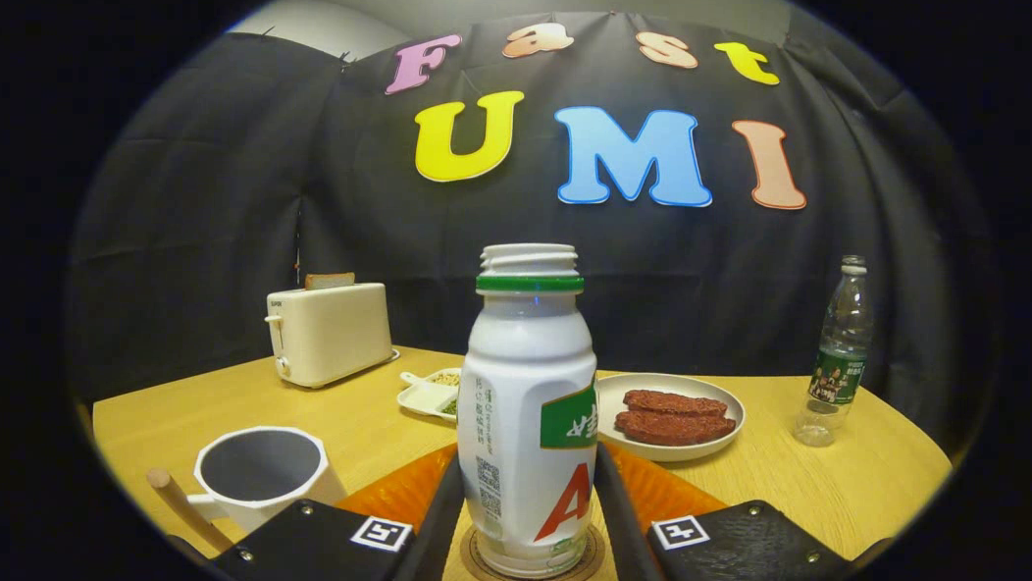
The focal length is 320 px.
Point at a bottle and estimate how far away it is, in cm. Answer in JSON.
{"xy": [528, 418], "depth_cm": 9.2}
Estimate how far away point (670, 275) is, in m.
0.579
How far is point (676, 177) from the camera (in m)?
0.534
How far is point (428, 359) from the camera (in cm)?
56.0
